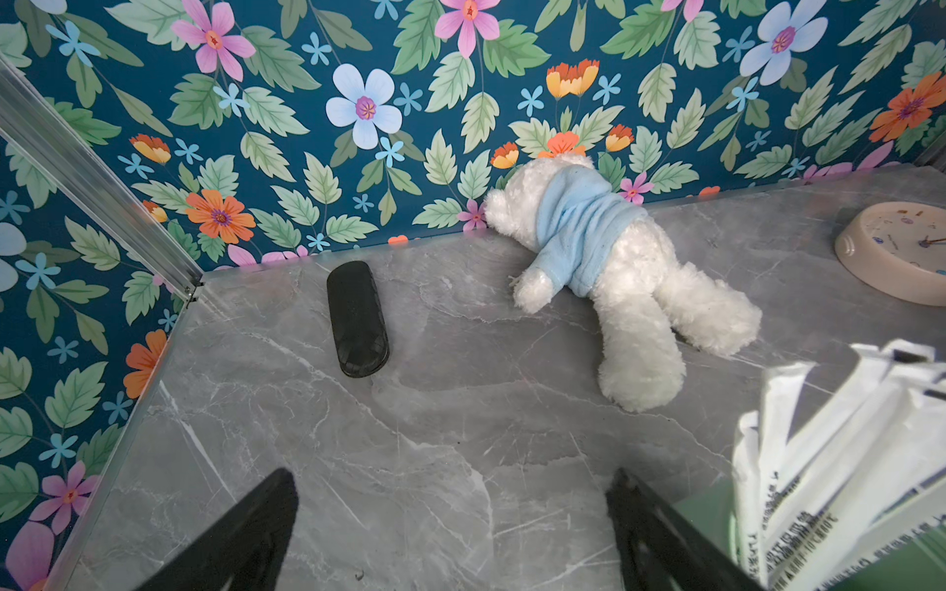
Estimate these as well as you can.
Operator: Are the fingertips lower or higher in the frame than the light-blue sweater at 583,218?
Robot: lower
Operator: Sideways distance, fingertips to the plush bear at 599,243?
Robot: 14.5 centimetres right
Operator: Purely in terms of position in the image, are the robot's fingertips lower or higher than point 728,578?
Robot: higher
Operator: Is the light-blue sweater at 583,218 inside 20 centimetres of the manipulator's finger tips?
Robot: no
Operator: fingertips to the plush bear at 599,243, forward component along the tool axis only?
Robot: 26.2 centimetres
